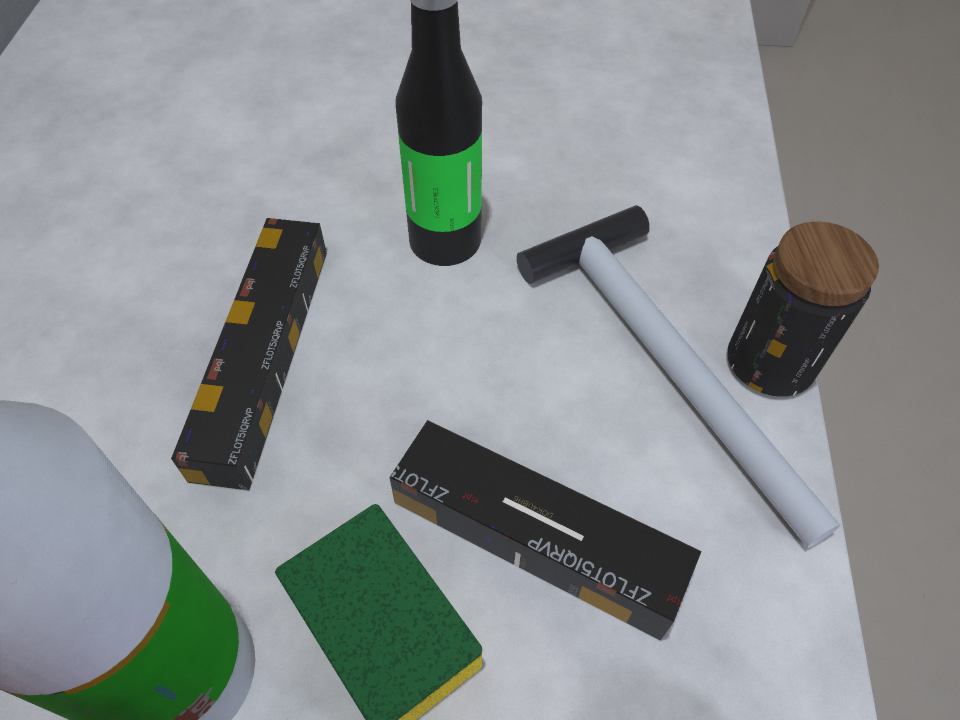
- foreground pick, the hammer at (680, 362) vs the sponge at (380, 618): The sponge
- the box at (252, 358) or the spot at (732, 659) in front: The spot at (732, 659)
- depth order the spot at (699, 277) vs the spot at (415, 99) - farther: The spot at (699, 277)
